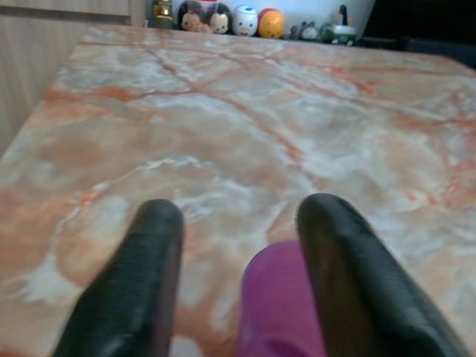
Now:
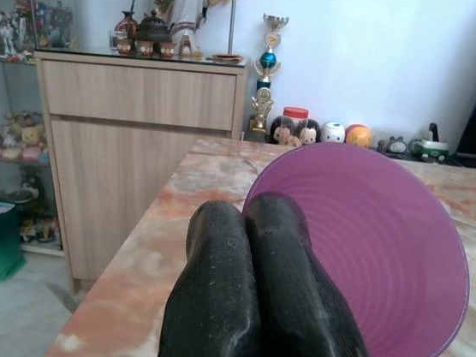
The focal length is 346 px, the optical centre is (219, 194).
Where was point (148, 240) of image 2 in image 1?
[35, 149]
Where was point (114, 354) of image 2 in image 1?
[4, 283]
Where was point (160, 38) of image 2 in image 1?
out of view
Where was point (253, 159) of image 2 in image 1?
[158, 48]
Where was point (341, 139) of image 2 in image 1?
[253, 26]
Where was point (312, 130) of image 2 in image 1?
[224, 16]
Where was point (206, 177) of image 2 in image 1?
[103, 71]
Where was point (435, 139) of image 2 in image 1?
[344, 22]
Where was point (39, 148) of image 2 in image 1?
out of view
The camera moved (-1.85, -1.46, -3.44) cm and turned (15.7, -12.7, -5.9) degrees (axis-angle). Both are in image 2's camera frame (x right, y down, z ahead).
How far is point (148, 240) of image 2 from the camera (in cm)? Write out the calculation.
Match in image 1: (35, 149)
Lens distortion: small
With the camera's turn undone = (35, 149) rotated by (-15.7, 12.7, 5.9) degrees = (125, 231)
Shift in x = 125 - 148 = -23 px
Pixels from centre = 125 - 219 = -94 px
Depth = (focal length * move right - pixels from centre * move ahead) / shift = (346 * (-1.85) - (-94) * (-3.44)) / (-23) = (-640.1 - 323.36) / (-23) = -963.46 / (-23) = 41.9 cm
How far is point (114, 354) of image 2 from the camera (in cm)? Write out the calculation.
Match in image 1: (4, 283)
Lens distortion: small
With the camera's turn undone = (4, 283) rotated by (-15.7, 12.7, 5.9) degrees = (71, 358)
Shift in x = 71 - 114 = -43 px
Pixels from centre = 71 - 219 = -148 px
Depth = (focal length * move right - pixels from centre * move ahead) / shift = (346 * (-1.85) - (-148) * (-3.44)) / (-43) = (-640.1 - 509.12) / (-43) = -1149.22 / (-43) = 26.7 cm
